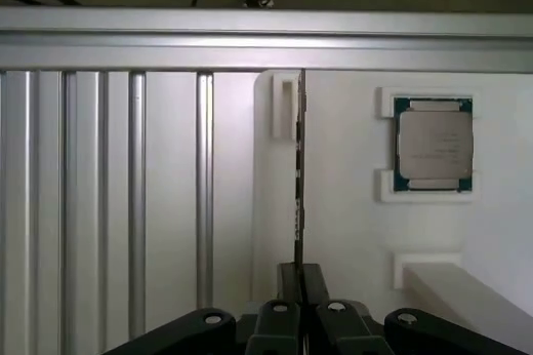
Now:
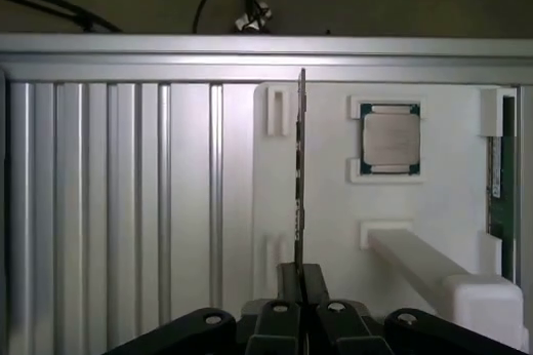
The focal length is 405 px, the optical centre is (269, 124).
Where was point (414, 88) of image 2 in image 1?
[464, 79]
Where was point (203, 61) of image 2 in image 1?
[189, 42]
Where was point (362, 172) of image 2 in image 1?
[396, 189]
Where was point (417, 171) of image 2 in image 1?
[469, 188]
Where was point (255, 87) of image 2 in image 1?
[256, 77]
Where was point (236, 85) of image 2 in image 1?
[231, 74]
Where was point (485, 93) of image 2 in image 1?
out of view
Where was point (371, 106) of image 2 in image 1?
[409, 101]
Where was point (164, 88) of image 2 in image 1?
[138, 78]
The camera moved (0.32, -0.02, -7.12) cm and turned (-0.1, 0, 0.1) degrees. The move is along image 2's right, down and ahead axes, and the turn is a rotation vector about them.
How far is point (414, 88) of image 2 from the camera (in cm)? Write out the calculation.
In image 1: (464, 79)
Lens distortion: small
Corrected for the turn = (464, 79) rotated by (0.1, 0, -0.1) degrees = (464, 78)
Parallax in x = 464 − 414 = 50 px
Pixels from centre = 464 − 269 = 195 px
Depth = (focal length × move right − pixels from centre × move ahead) ÷ parallax = (405 × 0.32 − 195 × (-7.12)) ÷ 50 = (129.6 − (-1388.4)) ÷ 50 = 1518 ÷ 50 = 30.4 cm
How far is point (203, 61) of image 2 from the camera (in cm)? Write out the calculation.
In image 1: (189, 42)
Lens distortion: small
Corrected for the turn = (189, 42) rotated by (0.1, 0, -0.1) degrees = (189, 41)
Parallax in y = 41 − 61 = -20 px
Pixels from centre = 41 − 124 = -83 px
Depth = (focal length × move down − pixels from centre × move ahead) ÷ parallax = (405 × (-0.02) − (-83) × (-7.12)) ÷ (-20) = (-8.1 − 590.96) ÷ (-20) = -599.06 ÷ (-20) = 30.0 cm
